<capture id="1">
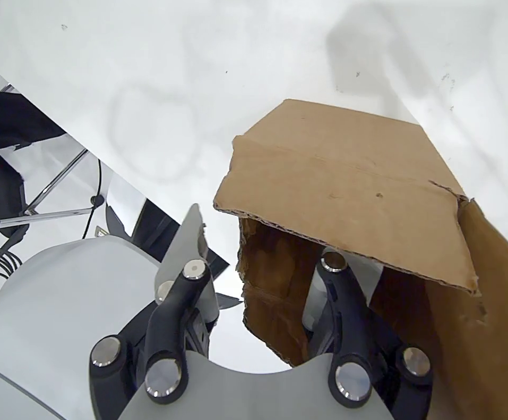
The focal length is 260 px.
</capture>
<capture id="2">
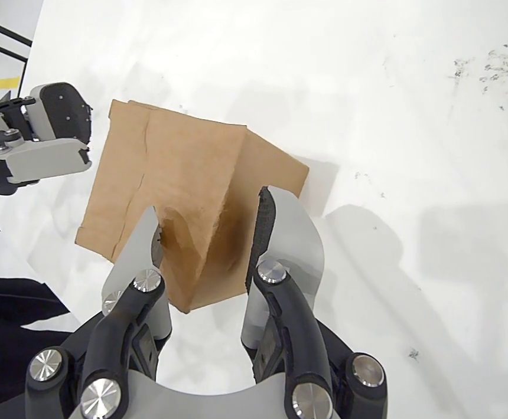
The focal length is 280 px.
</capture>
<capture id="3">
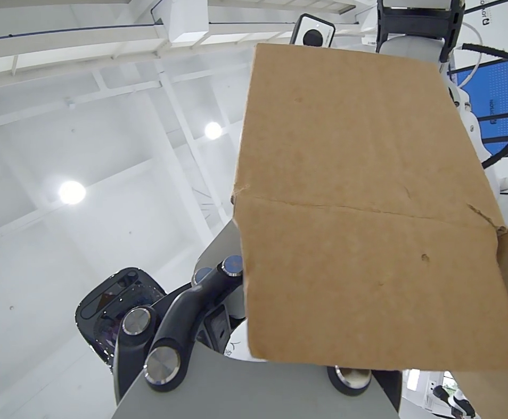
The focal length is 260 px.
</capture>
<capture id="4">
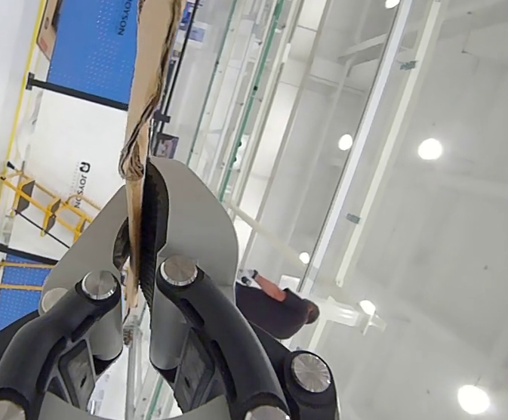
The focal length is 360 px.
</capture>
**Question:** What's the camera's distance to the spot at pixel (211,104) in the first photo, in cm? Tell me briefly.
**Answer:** 17.0 cm.

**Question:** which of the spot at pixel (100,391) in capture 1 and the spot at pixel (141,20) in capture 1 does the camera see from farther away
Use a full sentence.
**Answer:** The farther one is the spot at pixel (141,20) in capture 1.

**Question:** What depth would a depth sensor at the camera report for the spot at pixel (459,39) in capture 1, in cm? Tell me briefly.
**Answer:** It's 10.4 cm away.

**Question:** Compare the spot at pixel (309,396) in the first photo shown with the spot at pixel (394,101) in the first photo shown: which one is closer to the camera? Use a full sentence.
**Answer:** The spot at pixel (309,396) in the first photo shown is closer to the camera.

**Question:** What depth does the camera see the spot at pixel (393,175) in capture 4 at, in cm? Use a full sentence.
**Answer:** The spot at pixel (393,175) in capture 4 sits about 447.6 cm away.

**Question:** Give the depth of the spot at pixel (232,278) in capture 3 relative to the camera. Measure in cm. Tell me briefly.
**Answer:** Close to 8.4 cm.

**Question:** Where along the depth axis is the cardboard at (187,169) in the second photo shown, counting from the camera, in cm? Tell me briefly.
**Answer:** Maybe 11.2 cm.

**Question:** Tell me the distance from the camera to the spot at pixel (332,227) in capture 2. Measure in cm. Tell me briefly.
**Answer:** That's 16.7 cm.

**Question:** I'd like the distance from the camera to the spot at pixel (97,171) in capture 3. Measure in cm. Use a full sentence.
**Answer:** The camera is 284.3 cm from the spot at pixel (97,171) in capture 3.

